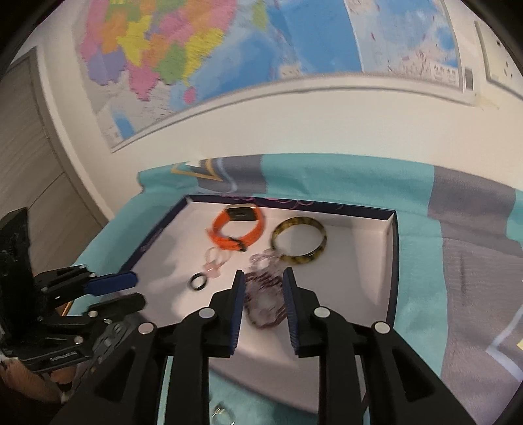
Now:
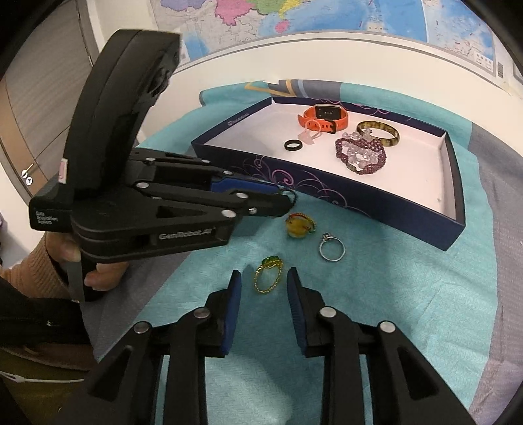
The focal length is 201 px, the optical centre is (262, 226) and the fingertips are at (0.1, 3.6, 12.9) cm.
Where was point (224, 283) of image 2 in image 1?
out of view
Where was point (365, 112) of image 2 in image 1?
[284, 207]
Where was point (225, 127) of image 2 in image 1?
[139, 255]
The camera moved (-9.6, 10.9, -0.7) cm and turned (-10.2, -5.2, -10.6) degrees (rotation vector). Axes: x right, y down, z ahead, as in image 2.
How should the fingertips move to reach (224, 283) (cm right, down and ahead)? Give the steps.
Same point in image 1: out of view, so can't triangulate
Depth ≈ 13.6 cm
Right of the camera ≈ -2.7 cm
Down from the camera ≈ 4.0 cm
From the fingertips = (right, down, depth) - fingertips = (-2.7, 4.0, 13.6) - (0.1, 3.6, 12.9) = (-2.8, 0.4, 0.7) cm
Would the fingertips close on that exact spot? maybe
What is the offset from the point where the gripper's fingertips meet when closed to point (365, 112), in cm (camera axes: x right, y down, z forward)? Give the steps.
Same point in image 1: (284, 207)
Lens distortion: too large to triangulate
Depth ≈ 22.9 cm
Right of the camera ≈ 14.9 cm
Down from the camera ≈ -16.4 cm
From the fingertips = (right, down, depth) - fingertips = (14.9, -16.4, 22.9) - (0.1, 3.6, 12.9) = (14.8, -20.0, 10.0) cm
Would the fingertips close on that exact spot? no
